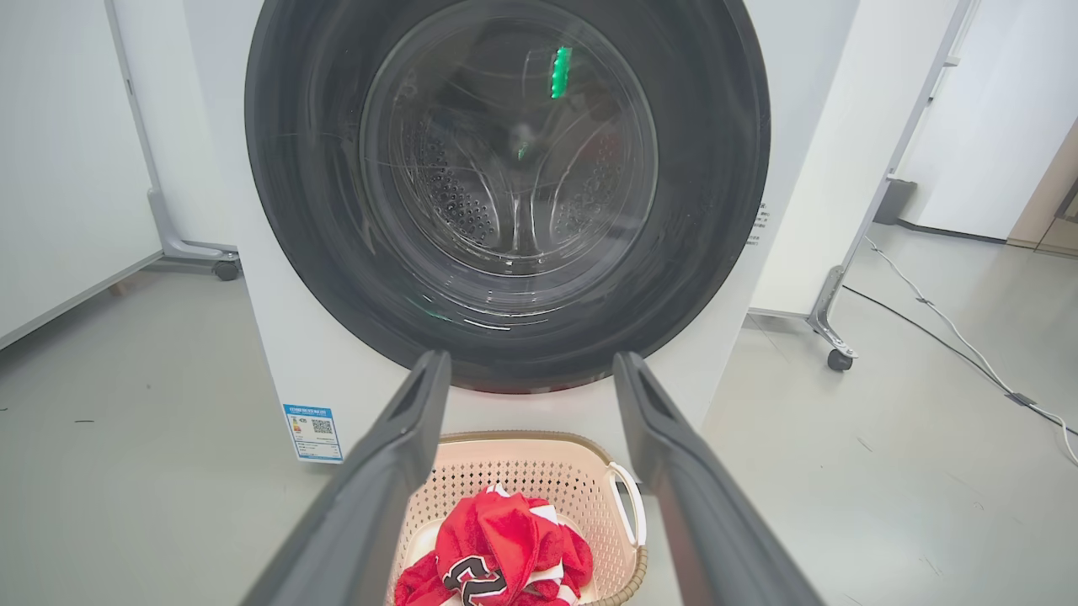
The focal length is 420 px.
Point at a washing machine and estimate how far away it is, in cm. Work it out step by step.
Pixel: (510, 162)
Edge pixels: (236, 231), (774, 231)
Size in the image = 774 − 236 = 538 px
True size ≈ 54.8 cm
Depth = focal length × true size ÷ size in the image = 420 × 54.8 ÷ 538 = 42.8 cm
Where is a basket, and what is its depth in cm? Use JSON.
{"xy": [548, 465], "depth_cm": 52.0}
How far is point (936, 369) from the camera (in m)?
1.056
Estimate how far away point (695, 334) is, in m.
0.471
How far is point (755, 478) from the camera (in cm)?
66.6
